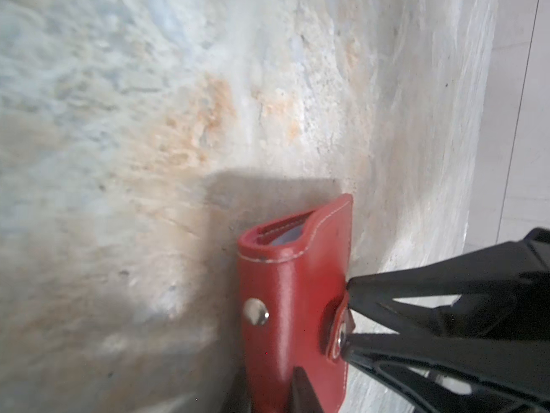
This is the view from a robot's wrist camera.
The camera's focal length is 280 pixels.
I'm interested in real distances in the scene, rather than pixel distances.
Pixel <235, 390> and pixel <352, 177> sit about 9.9 cm from each other.
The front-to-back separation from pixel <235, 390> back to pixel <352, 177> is 6.0 cm.
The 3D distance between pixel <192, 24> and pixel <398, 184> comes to 16.4 cm.
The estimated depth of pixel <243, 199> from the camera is 8.4 cm.
